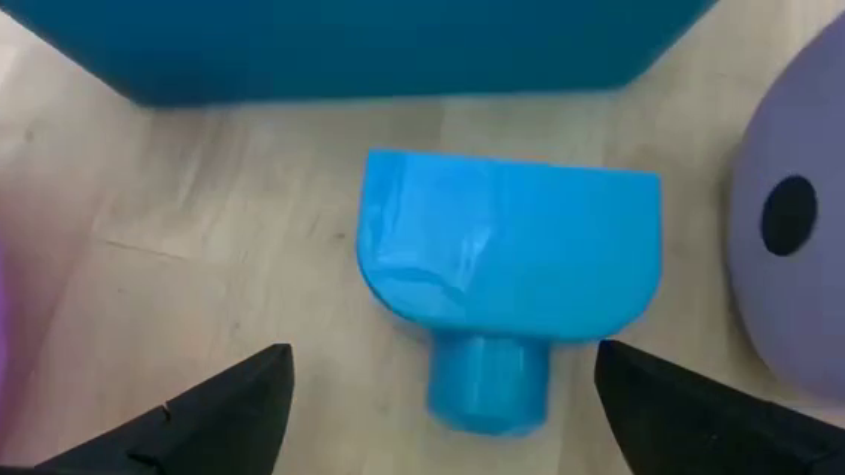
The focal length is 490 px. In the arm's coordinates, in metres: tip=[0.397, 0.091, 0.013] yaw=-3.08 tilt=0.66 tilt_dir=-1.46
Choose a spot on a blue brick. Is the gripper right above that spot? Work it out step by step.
Blue brick: at (509, 284)
Spot straight below the gripper: (441, 358)
Gap right in the picture ≈ 0.013 m
Gap up in the picture ≈ 0.010 m
Picture right, in the arm's axes = (cos(yaw), sin(yaw)) = (cos(-3.08), sin(-3.08)) = (-0.998, -0.062)
Picture up, in the arm's axes = (-sin(yaw), cos(yaw)) = (0.062, -0.998)
Move = gap right × picture right + gap up × picture up = 0.013 × (-0.998, -0.062) + 0.010 × (0.062, -0.998) = (-0.012, -0.011) m
Target = tip + move = (0.397, 0.091) + (-0.012, -0.011) = (0.385, 0.080) m
Length of the move = √((-0.012)² + (-0.011)²) = 0.016 m
Lined up (within 0.02 m)? 0.016 < 0.02, so yes
